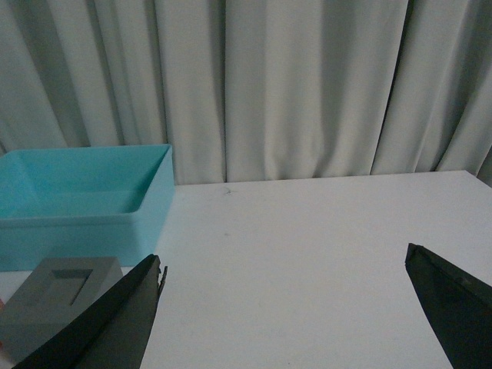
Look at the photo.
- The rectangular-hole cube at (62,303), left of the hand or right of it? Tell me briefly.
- Left.
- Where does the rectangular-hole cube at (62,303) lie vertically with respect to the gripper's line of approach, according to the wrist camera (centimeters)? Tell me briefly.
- Just 19.6 cm down.
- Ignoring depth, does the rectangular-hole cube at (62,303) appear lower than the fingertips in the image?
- Yes.
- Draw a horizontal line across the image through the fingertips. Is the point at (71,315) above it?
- No.
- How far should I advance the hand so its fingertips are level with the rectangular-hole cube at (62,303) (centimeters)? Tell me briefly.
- Close to 13.9 cm.
